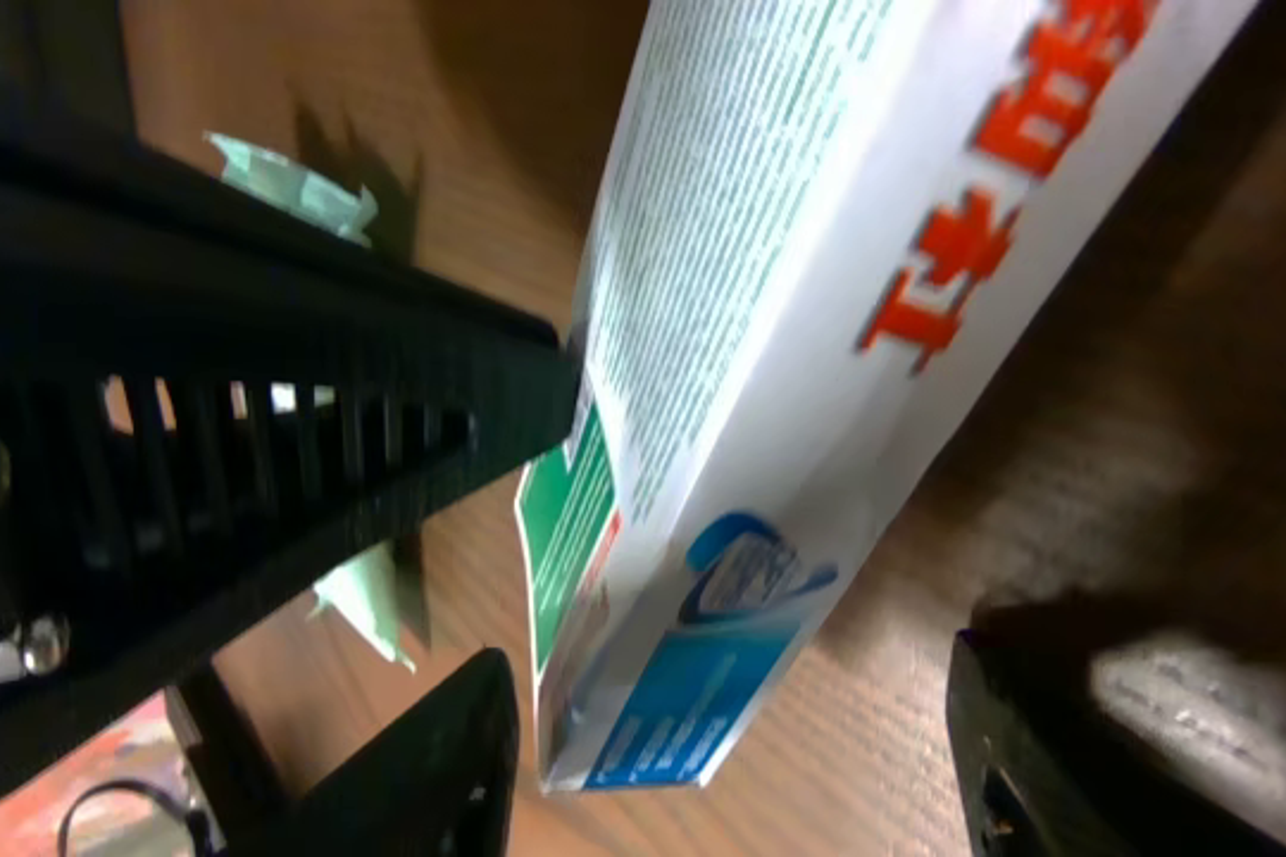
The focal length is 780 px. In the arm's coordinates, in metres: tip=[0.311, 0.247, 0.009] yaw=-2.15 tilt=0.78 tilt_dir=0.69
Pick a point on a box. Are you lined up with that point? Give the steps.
Box: at (875, 158)
Going straight down, the gripper lands at: (750, 688)
Error right in the image ≈ 0.024 m
Error up in the image ≈ 0.061 m
Image right, in the arm's axes = (cos(yaw), sin(yaw)) = (cos(-2.15), sin(-2.15)) = (-0.547, -0.837)
Image up, in the arm's axes = (-sin(yaw), cos(yaw)) = (0.837, -0.547)
Move = error right × image right + error up × image up = 0.024 × (-0.547, -0.837) + 0.061 × (0.837, -0.547) = (0.038, -0.053) m
Goal = tip + move = (0.311, 0.247) + (0.038, -0.053) = (0.349, 0.194) m
Length of the move = √(0.038² + (-0.053)²) = 0.065 m
Lined up (within 0.02 m)? 0.065 ≥ 0.02, so no
